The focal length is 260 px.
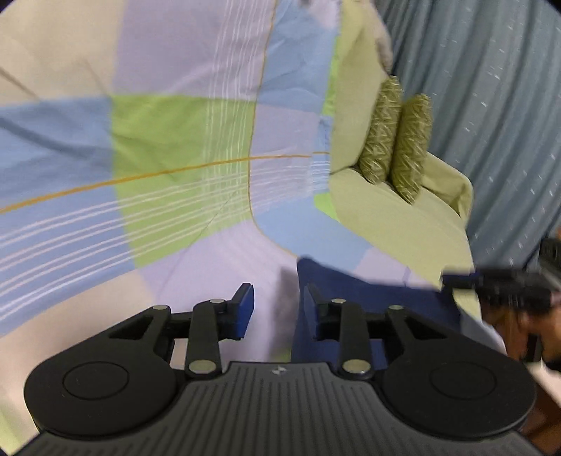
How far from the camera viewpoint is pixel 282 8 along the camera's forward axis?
10.16 inches

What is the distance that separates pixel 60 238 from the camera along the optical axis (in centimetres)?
15.2

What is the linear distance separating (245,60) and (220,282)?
0.258m

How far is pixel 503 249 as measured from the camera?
1259 millimetres

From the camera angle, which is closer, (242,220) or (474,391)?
(474,391)

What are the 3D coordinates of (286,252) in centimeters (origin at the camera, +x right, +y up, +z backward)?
(0.9, -3.0, -36.0)

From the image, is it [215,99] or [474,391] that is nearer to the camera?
[474,391]

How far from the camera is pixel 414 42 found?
3.481ft

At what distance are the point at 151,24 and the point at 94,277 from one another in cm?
22.6

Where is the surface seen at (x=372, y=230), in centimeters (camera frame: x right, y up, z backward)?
(20.3, 0.0, -55.2)

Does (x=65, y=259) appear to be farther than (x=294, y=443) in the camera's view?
Yes

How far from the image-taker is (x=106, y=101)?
15.5 cm

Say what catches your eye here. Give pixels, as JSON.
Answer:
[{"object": "grey-blue curtain", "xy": [491, 105]}]

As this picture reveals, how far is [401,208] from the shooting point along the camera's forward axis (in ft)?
2.515

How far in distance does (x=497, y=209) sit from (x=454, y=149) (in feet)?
1.547

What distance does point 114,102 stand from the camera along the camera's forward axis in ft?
0.532

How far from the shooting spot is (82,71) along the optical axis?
0.125m

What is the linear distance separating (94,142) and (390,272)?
430 millimetres
